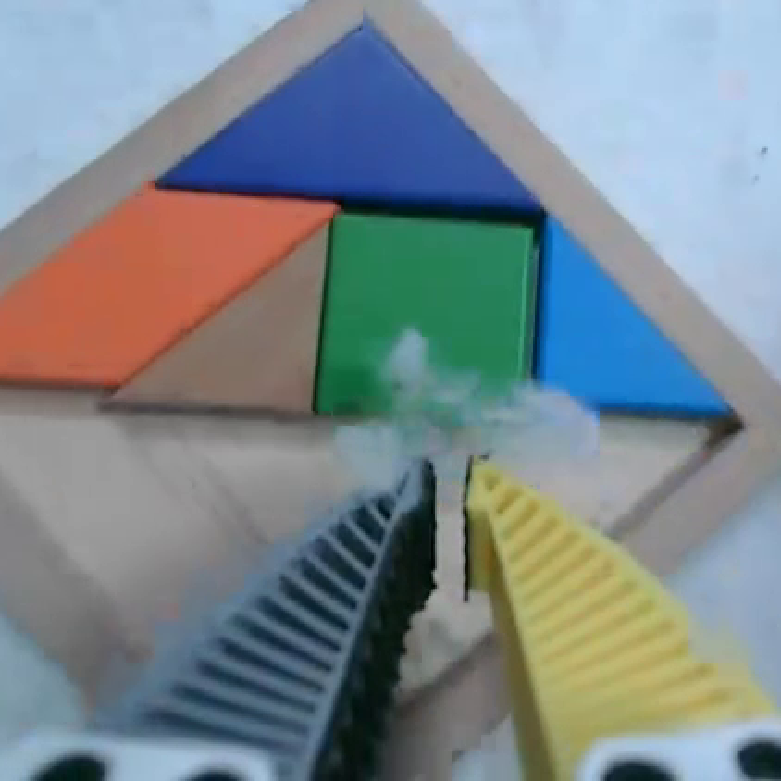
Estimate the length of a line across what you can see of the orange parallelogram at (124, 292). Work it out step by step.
True size ≈ 2.6 cm
Opposite edges: (79, 234), (167, 348)
Size in pixels = √((167 − 79)² + (348 − 234)²) = 144 px
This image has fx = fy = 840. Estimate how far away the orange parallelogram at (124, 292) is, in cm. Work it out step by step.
Depth = focal length × true size / size in pixels = 840 × 2.6 / 144 = 15.2 cm
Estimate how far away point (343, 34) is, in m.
0.157
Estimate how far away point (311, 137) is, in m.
0.155
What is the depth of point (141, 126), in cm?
15.4
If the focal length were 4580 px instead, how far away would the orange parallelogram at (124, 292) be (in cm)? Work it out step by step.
Depth = focal length × true size / size in pixels = 4580 × 2.6 / 144 = 82.7 cm
